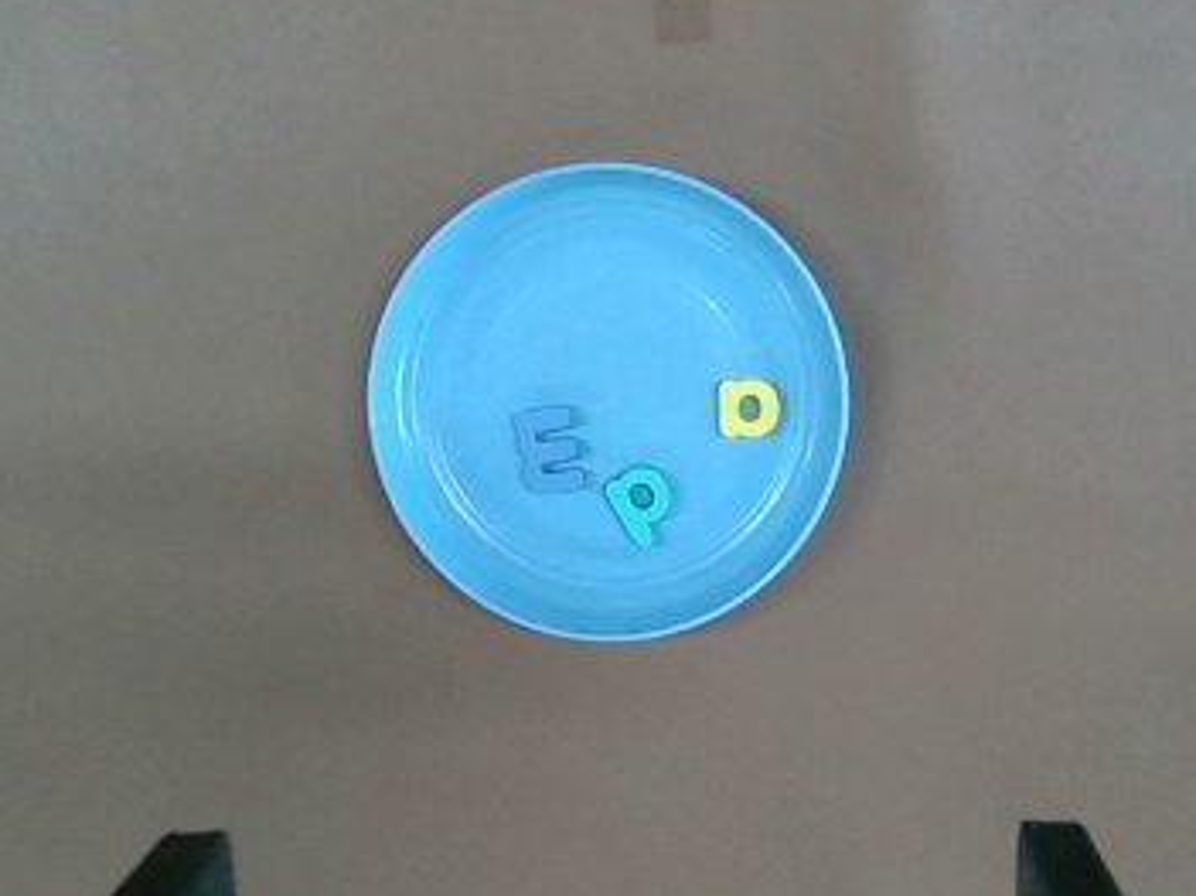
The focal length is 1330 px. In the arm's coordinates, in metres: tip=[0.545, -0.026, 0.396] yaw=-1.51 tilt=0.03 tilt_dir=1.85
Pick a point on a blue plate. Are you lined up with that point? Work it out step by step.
Blue plate: at (611, 369)
Spot straight below the gripper: (717, 412)
Offset right in the image: about -0.045 m
Offset up in the image: about 0.019 m
Image right, in the arm's axes = (cos(yaw), sin(yaw)) = (cos(-1.51), sin(-1.51)) = (0.061, -0.998)
Image up, in the arm's axes = (-sin(yaw), cos(yaw)) = (0.998, 0.061)
Move = offset right * image right + offset up * image up = -0.045 * (0.061, -0.998) + 0.019 * (0.998, 0.061) = (0.016, 0.046) m
Goal = tip + move = (0.545, -0.026) + (0.016, 0.046) = (0.561, 0.020) m
Length of the move = sqrt(0.016^2 + 0.046^2) = 0.049 m
Lined up (within 0.02 m)? 0.049 >= 0.02, so no
